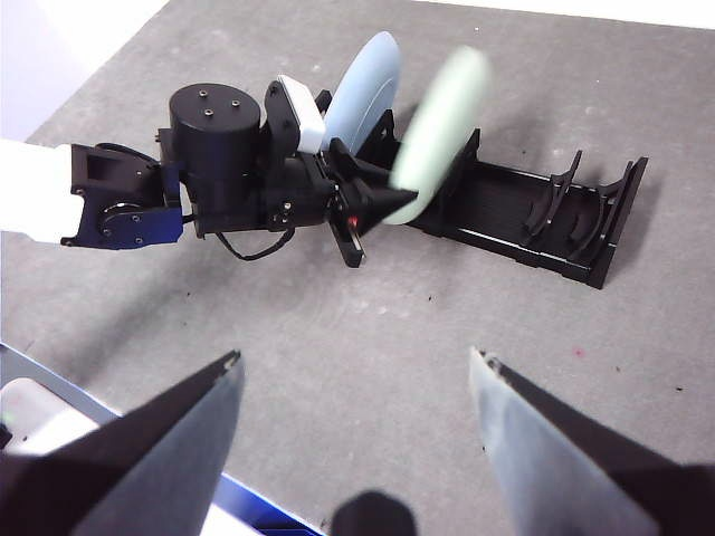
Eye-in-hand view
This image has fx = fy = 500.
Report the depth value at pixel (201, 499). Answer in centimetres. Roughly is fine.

10

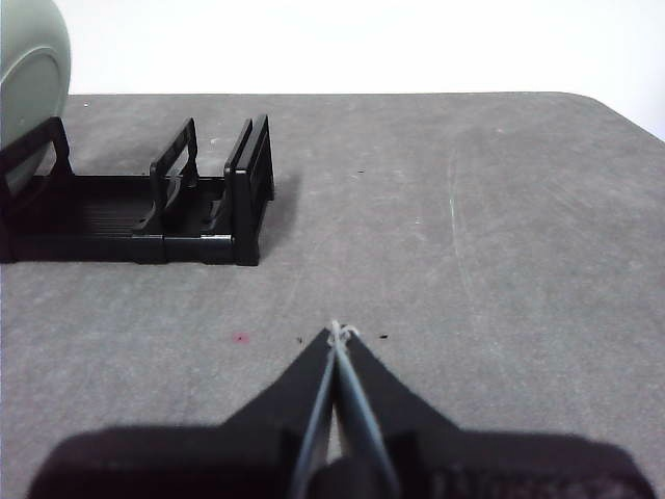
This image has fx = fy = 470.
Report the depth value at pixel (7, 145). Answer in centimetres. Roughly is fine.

34

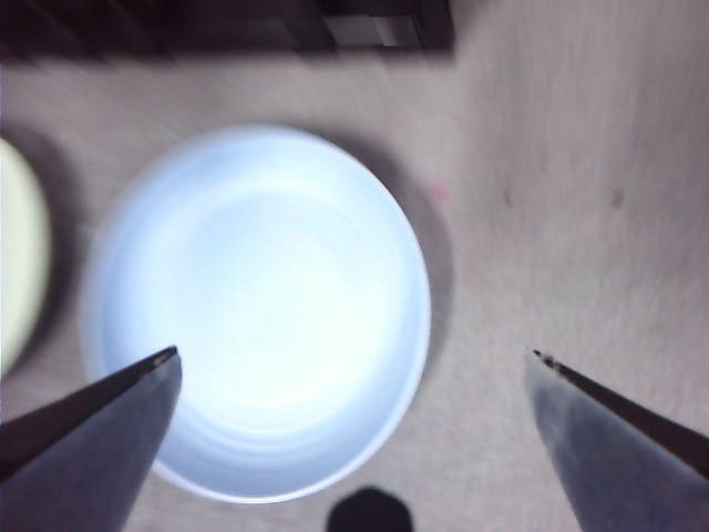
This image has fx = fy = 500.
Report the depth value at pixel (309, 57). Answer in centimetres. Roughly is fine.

30

